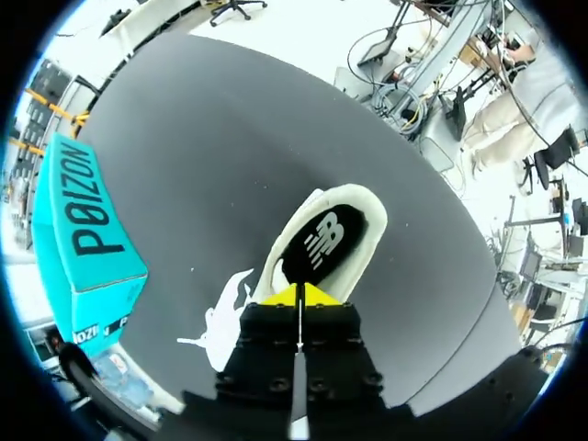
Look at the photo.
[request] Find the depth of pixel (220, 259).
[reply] approx. 24.1 cm
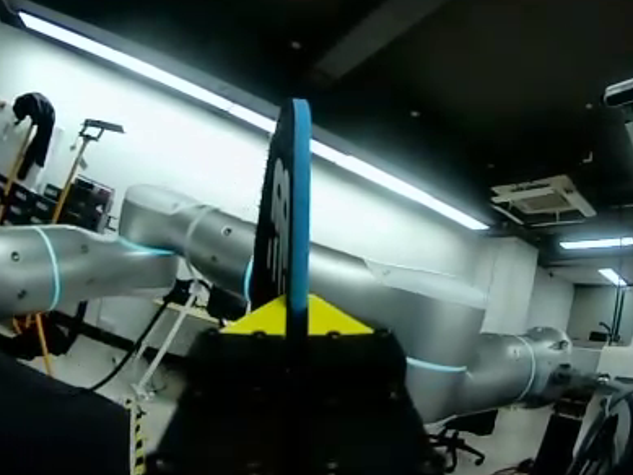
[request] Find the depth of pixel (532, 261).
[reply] approx. 472.4 cm
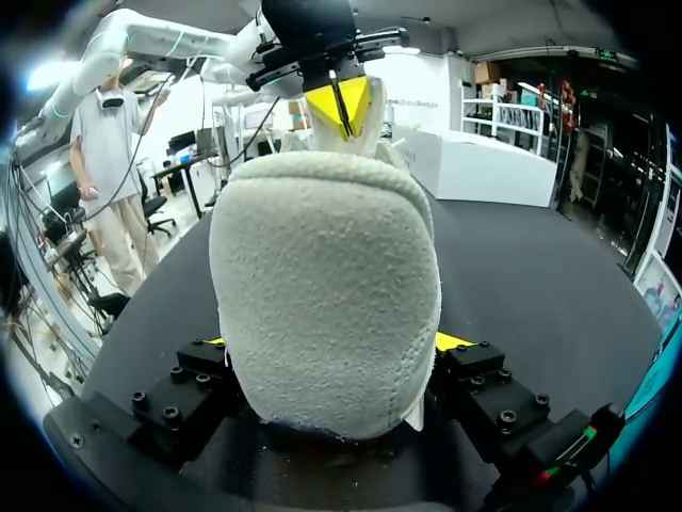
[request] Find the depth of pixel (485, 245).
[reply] approx. 22.1 cm
